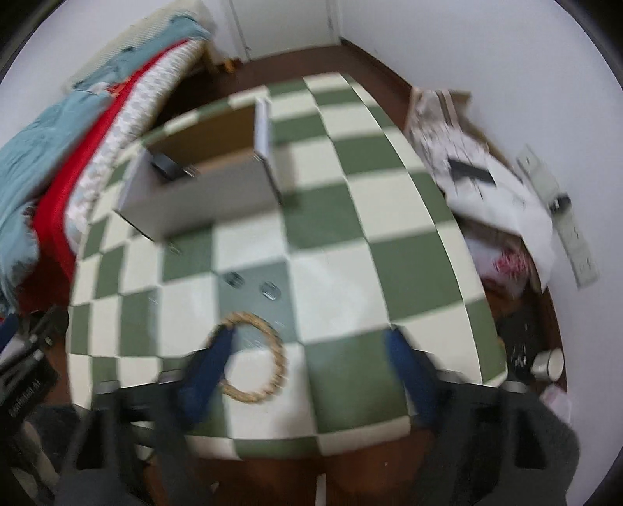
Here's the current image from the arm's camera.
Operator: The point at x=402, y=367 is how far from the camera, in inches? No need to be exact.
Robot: Roughly 4 in.
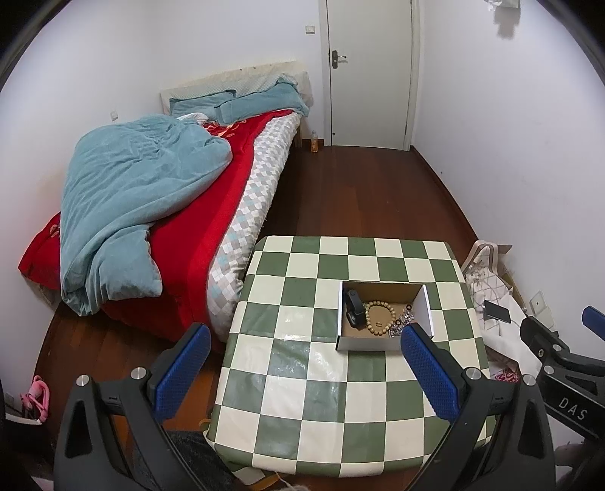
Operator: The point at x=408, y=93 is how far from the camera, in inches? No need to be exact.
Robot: Roughly 65 in.
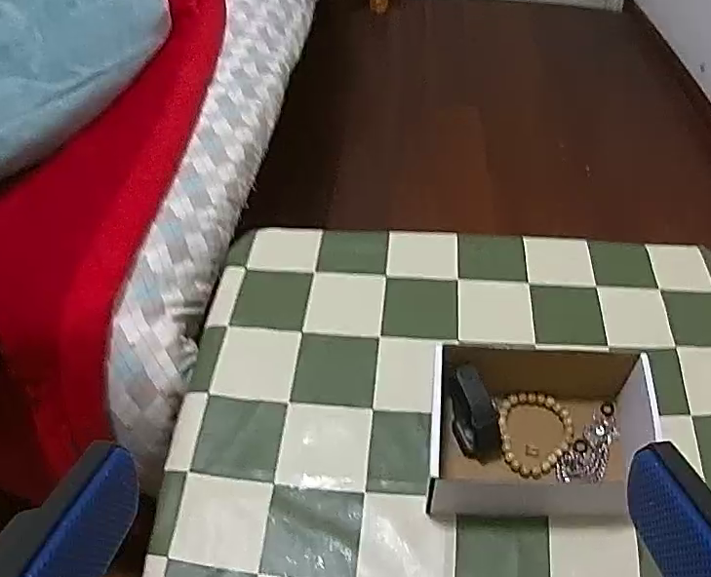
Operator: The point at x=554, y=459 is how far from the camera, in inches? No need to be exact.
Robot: Roughly 18 in.
